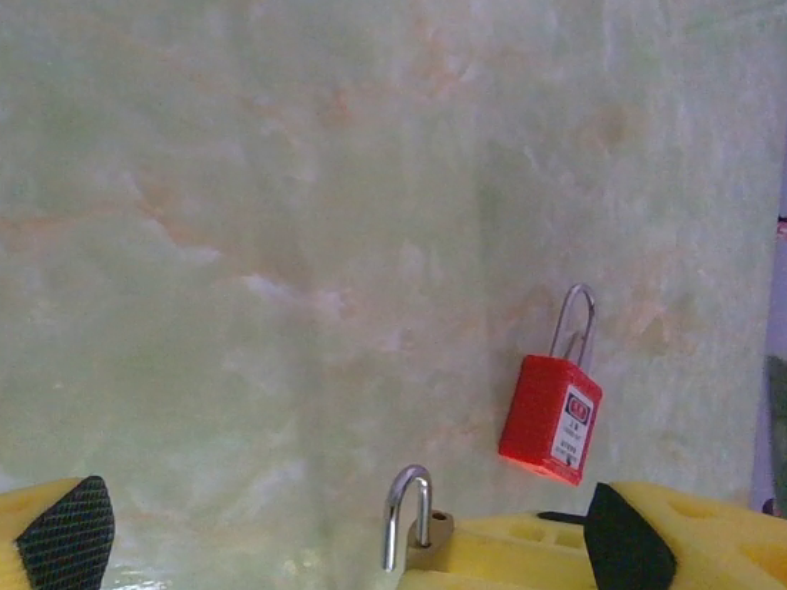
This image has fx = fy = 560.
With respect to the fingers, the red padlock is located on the right.
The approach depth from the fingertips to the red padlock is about 10.2 centimeters.
